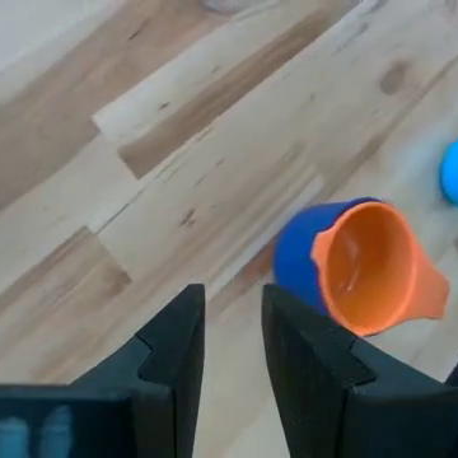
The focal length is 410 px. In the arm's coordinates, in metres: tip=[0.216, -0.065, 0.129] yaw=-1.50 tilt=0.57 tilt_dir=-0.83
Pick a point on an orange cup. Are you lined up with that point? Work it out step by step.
Orange cup: at (383, 285)
Going straight down, the gripper lands at: (107, 265)
Error right in the image ≈ 0.166 m
Error up in the image ≈ -0.016 m
Image right, in the arm's axes = (cos(yaw), sin(yaw)) = (cos(-1.50), sin(-1.50)) = (0.071, -0.997)
Image up, in the arm's axes = (-sin(yaw), cos(yaw)) = (0.997, 0.071)
Move = error right * image right + error up * image up = 0.166 * (0.071, -0.997) + (-0.016) * (0.997, 0.071) = (-0.004, -0.167) m
Goal = tip + move = (0.216, -0.065) + (-0.004, -0.167) = (0.212, -0.232) m
Distance to move = sqrt((-0.004)^2 + (-0.167)^2) = 0.167 m
Lined up (within 0.02 m)? 0.167 >= 0.02, so no
